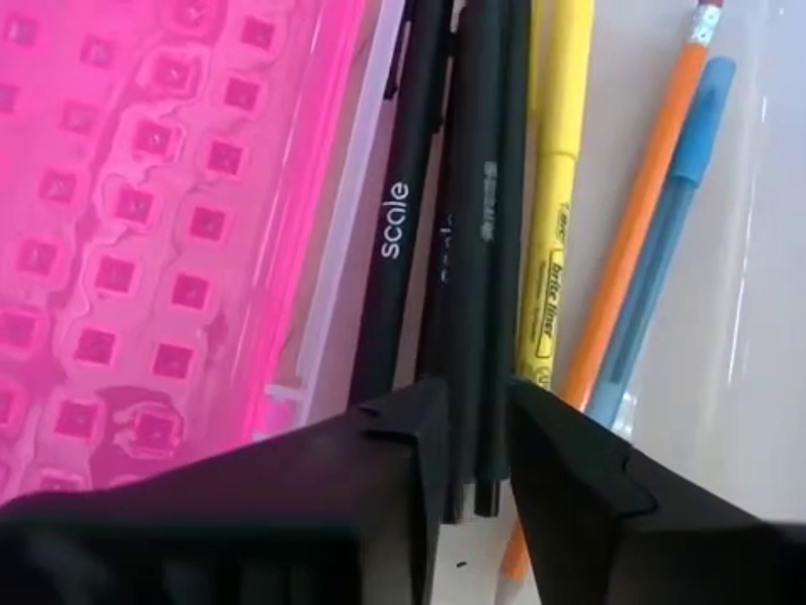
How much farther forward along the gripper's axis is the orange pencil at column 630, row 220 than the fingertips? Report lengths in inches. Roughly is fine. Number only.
2

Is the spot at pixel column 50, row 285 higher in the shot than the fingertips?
Yes.

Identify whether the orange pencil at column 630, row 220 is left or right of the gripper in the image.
right

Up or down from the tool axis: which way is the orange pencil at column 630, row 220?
up

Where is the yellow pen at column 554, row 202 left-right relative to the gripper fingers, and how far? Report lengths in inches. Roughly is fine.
right by 1

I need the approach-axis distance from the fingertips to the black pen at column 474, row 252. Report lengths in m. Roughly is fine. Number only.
0.03

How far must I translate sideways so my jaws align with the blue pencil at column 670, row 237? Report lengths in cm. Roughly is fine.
right by 6

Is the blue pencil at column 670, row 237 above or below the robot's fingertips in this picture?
Above.

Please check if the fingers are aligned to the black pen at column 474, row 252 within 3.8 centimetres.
Yes.

